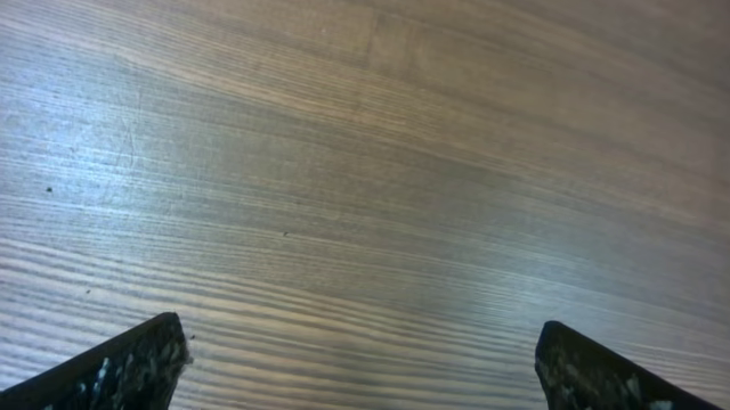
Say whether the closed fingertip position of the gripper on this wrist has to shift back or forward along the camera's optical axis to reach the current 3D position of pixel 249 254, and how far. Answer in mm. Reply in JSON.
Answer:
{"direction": "forward", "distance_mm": 153}

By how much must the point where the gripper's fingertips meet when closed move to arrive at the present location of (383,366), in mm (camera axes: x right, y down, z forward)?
(14, 80, 167)

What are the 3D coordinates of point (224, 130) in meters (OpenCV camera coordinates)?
(-0.097, -0.052, 0.253)

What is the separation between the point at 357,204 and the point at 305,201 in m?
0.038

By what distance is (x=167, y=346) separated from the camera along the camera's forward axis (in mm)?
87

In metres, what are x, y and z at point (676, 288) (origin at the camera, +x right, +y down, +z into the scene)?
(0.287, 0.076, 0.337)

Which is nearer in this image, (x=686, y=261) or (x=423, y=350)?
(x=423, y=350)

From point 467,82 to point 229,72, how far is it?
0.609 ft

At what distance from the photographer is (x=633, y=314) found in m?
0.321

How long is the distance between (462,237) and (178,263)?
0.203m

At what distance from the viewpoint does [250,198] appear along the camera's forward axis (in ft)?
0.827

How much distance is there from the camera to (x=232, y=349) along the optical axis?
0.785 feet

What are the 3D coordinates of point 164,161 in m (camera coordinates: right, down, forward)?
(-0.131, -0.029, 0.241)

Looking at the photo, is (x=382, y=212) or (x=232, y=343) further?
(x=382, y=212)

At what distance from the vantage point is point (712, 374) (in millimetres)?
336

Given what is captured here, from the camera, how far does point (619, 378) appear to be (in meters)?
0.067

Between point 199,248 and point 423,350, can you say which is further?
point 423,350

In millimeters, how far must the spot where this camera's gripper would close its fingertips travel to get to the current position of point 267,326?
170

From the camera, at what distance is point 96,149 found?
0.232 m

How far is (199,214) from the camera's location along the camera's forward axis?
243 millimetres

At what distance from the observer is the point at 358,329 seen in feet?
0.855

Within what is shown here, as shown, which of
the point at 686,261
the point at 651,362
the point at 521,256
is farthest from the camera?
the point at 686,261

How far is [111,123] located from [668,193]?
467 millimetres

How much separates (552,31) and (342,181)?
245 mm

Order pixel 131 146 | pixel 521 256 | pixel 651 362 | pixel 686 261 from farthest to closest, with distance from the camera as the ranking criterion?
1. pixel 686 261
2. pixel 651 362
3. pixel 521 256
4. pixel 131 146

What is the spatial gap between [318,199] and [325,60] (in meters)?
0.105

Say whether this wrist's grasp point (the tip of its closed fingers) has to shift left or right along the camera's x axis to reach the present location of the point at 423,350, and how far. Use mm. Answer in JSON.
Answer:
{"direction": "right", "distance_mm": 44}
